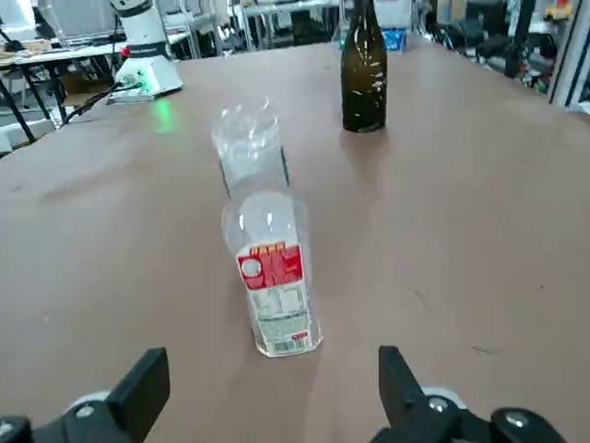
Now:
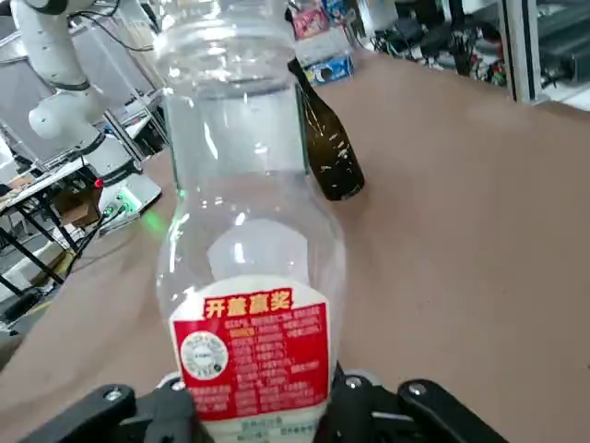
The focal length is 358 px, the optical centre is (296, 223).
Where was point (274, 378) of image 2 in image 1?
moved
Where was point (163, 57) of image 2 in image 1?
out of view
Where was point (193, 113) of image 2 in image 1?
out of view
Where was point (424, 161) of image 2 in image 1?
[447, 125]
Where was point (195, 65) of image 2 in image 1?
out of view
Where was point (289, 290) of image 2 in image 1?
moved
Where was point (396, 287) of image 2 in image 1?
[386, 202]
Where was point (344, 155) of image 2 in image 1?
[378, 87]
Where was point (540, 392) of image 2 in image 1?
[490, 296]
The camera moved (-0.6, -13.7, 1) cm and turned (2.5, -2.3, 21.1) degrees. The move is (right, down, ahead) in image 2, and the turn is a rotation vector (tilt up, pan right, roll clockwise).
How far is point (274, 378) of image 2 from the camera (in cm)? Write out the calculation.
Match in image 1: it moved, so can't triangulate
Estimated depth: about 9.3 cm
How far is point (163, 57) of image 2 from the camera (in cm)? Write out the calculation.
Match in image 1: out of view, so can't triangulate
Estimated depth: about 9.6 cm
